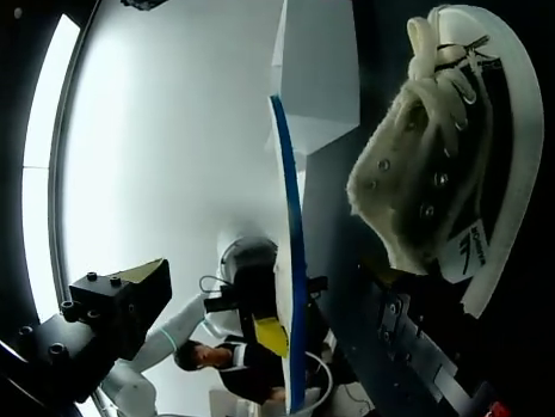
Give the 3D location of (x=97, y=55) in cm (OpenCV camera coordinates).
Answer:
(-149.0, -121.0, 139.1)

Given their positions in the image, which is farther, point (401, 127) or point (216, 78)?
point (216, 78)

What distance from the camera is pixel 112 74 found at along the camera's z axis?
1438mm

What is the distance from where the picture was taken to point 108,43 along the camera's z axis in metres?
1.385

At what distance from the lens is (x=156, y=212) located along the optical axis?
5.332 ft

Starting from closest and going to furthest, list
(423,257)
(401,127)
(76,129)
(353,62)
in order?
(423,257), (401,127), (353,62), (76,129)

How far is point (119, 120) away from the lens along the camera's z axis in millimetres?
1503

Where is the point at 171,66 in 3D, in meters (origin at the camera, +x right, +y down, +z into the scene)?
(-0.758, -0.997, 1.476)

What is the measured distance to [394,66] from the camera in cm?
27.1

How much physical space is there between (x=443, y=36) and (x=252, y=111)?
1584 mm

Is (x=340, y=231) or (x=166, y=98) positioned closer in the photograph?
(x=340, y=231)

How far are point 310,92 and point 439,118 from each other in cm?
31.1

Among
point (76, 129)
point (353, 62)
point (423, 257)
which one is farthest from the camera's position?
point (76, 129)

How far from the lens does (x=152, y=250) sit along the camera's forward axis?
166.1 centimetres

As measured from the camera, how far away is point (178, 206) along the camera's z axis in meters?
1.630

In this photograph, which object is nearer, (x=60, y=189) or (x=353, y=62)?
(x=353, y=62)

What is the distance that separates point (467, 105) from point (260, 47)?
1784 mm

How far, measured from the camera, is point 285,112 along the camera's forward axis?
14.79 inches

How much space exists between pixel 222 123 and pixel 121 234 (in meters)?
1.123

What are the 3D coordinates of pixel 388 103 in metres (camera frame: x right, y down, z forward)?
(0.153, -0.137, 0.296)

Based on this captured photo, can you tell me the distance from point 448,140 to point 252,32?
185.8 centimetres

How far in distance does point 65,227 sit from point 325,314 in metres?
2.190

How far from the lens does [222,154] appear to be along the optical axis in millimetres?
1605
